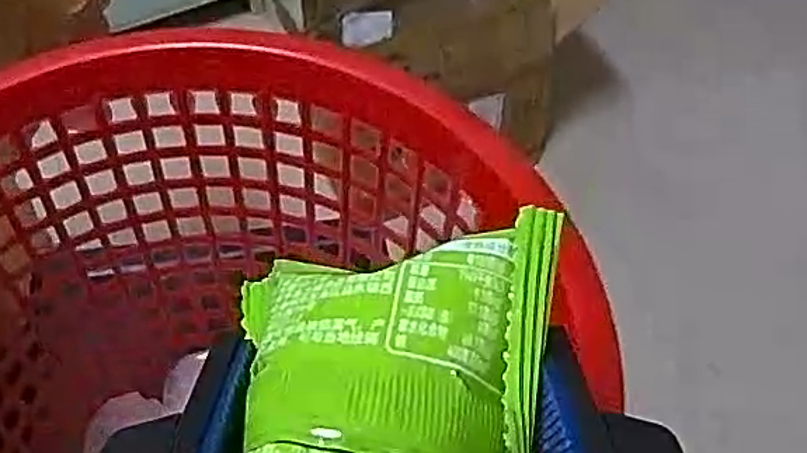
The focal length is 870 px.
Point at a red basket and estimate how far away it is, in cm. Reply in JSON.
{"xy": [68, 227], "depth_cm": 25.8}
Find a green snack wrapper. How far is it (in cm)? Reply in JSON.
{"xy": [396, 386], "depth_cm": 10.1}
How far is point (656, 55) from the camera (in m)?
1.233
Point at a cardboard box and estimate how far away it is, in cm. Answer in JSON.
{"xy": [466, 18], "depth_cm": 91.7}
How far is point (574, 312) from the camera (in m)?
0.175
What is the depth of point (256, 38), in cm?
23.5
